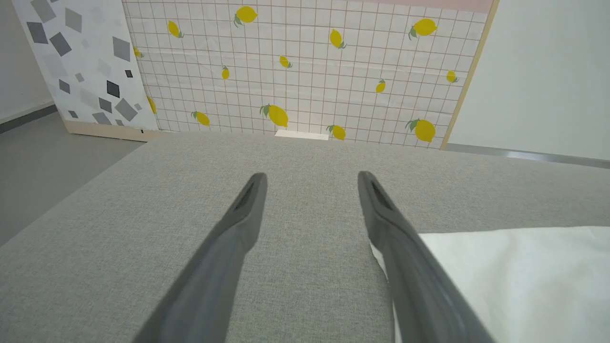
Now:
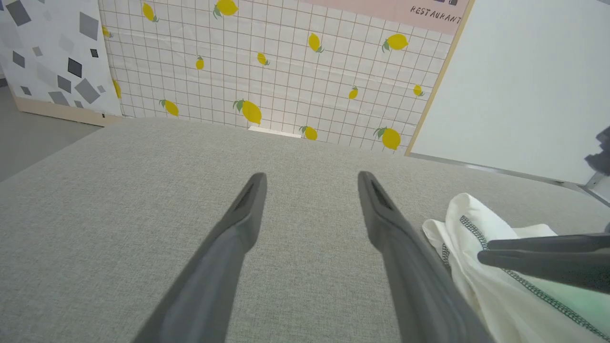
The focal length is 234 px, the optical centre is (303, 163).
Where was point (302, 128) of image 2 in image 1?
[329, 128]
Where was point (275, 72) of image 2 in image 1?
[298, 73]
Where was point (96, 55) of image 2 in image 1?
[130, 75]
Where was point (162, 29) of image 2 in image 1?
[187, 44]
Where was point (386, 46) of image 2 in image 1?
[413, 34]
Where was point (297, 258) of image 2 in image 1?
[337, 273]
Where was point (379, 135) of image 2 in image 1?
[411, 128]
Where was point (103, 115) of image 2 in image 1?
[141, 131]
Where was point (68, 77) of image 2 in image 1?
[108, 99]
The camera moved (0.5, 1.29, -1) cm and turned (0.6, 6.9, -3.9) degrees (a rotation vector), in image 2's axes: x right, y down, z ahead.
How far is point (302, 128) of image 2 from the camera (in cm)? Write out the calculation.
In image 1: (329, 128)
Lens distortion: small
With the camera's turn undone = (329, 128) rotated by (-0.6, -6.9, 3.9) degrees = (303, 132)
Disparity in y = 132 - 128 = 4 px, too small to triangulate
Depth by eye: about 99.5 cm
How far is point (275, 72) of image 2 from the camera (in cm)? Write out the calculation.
In image 1: (298, 73)
Lens distortion: small
With the camera's turn undone = (298, 73) rotated by (-0.6, -6.9, 3.9) degrees = (276, 74)
Disparity in y = 74 - 72 = 2 px, too small to triangulate
Depth by eye: about 88.1 cm
